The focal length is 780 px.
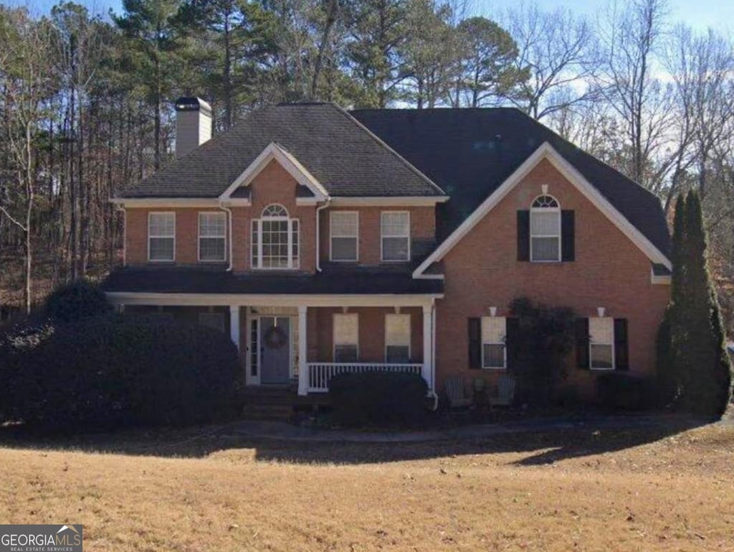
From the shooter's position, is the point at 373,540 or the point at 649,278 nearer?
the point at 373,540

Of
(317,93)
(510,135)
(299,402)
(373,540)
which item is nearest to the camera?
(373,540)

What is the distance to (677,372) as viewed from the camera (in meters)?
19.6

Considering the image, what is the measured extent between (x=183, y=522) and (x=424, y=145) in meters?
18.4

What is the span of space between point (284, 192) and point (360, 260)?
114 inches

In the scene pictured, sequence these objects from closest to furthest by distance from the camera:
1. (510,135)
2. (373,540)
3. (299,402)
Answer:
(373,540)
(299,402)
(510,135)

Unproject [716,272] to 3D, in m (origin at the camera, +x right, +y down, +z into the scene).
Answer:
(19.91, -0.20, 44.59)

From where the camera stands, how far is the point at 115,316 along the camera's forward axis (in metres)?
19.2

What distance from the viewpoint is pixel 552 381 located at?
2002cm

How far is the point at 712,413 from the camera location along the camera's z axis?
1897cm

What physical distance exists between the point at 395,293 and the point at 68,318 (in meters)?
8.46

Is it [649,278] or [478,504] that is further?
[649,278]

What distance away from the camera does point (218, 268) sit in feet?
74.6

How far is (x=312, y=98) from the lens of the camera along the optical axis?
36719 mm

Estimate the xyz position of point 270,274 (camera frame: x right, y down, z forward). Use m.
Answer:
(-2.72, -0.04, 22.09)

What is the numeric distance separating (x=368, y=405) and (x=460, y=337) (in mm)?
3638

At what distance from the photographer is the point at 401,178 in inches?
885

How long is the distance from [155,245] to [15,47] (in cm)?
1564

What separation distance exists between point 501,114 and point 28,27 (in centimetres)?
2222

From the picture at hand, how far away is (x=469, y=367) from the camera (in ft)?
69.5

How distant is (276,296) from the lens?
2091 cm

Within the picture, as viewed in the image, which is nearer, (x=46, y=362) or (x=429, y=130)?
(x=46, y=362)

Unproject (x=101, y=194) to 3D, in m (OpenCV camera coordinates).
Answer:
(-16.36, -4.99, 48.22)
